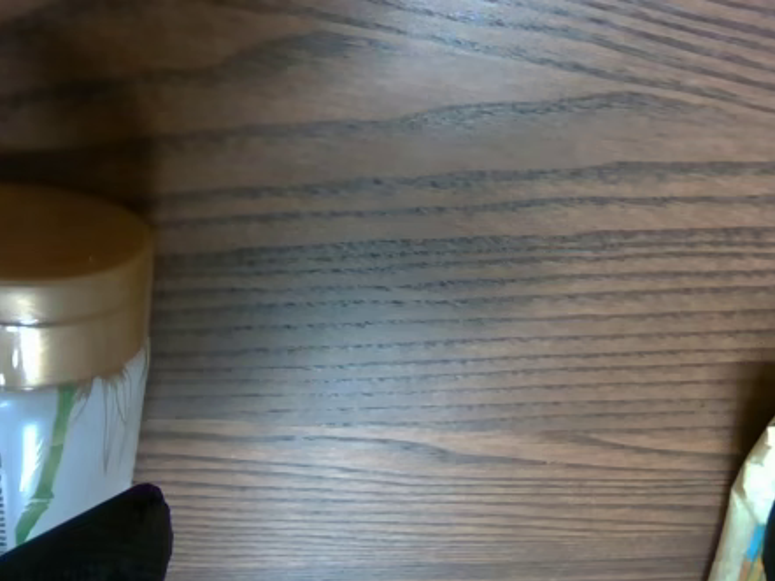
alignment offset from the tool axis to the gold cap: left by 8.5 centimetres, up by 3.4 centimetres
the gold cap depth estimate: 11.1 centimetres
